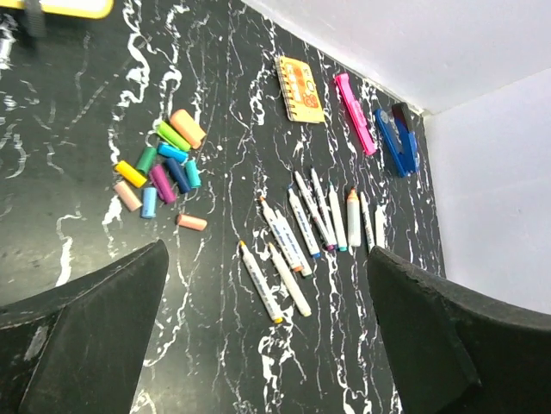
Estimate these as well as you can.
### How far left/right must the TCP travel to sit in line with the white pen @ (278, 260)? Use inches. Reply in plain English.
Measured sideways from the fingers, the position of the white pen @ (278, 260) is 0.5 in right.

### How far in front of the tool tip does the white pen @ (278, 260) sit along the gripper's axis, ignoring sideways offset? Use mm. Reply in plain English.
The forward distance from the fingertips along the gripper's pointing direction to the white pen @ (278, 260) is 149 mm.

